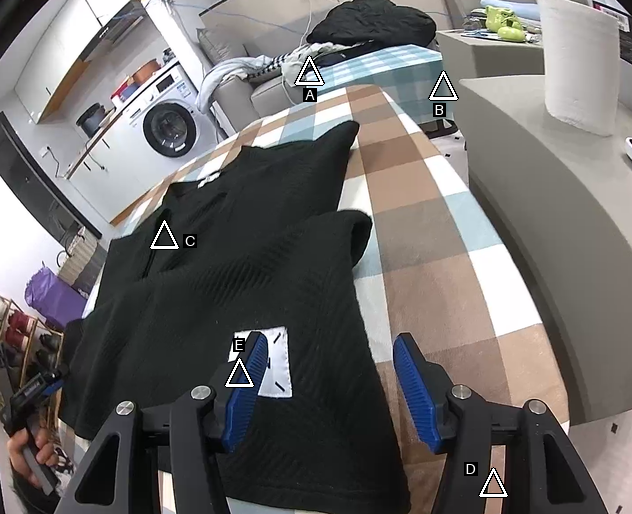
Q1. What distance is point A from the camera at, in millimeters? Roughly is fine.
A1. 1387 millimeters.

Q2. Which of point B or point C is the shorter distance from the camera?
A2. Point C.

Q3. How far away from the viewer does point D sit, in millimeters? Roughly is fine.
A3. 82 millimeters.

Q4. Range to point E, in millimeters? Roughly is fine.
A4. 88 millimeters.

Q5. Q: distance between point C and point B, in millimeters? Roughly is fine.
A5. 1137 millimeters.

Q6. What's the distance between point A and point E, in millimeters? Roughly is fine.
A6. 1753 millimeters.

